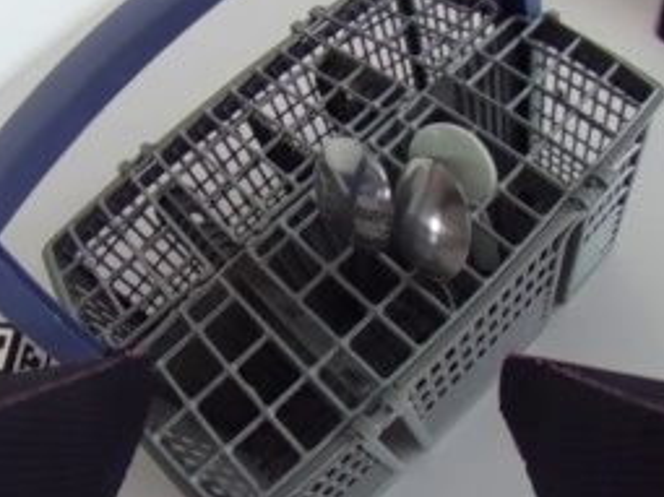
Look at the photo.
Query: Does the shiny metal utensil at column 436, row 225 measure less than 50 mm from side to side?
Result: Yes
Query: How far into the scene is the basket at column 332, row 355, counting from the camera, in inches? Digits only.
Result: 6.8
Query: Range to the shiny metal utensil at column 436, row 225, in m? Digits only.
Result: 0.161
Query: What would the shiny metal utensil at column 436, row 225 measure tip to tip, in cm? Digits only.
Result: 3.3
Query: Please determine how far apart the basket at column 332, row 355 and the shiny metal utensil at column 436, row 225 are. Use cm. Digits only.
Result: 4.9
